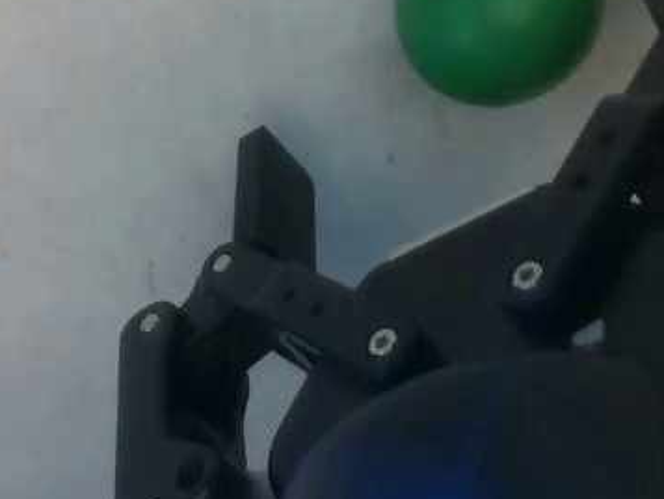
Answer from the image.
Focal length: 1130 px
Prompt: Along the optical axis, what's the offset from pixel (x=10, y=23) to pixel (x=153, y=215)? Report lengths in inches. Answer in JSON.
Response: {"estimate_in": 1.6}

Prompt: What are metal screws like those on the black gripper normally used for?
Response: fastening parts together

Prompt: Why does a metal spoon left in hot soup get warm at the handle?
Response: Metal conducts heat from the soup along the spoon to the handle.

Prompt: What's the 3D distance pixel (x=38, y=436) to pixel (x=413, y=34)? Report lengths in inches. Answer in JSON.
Response: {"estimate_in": 8.4}

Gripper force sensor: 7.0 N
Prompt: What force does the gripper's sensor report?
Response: 7.0 N

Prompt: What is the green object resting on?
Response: a pale, flat surface

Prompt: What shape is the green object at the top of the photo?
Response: The green object is round, like a ball.

Prompt: Pixel (x=38, y=436) farther than pixel (x=413, y=34) by? Report lengths in inches. Answer in JSON.
Response: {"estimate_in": 5.6}

Prompt: Check whether the ball at pixel (x=495, y=4) lies at a greater depth than pixel (x=151, y=224). Answer in JSON.
Response: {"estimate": false}

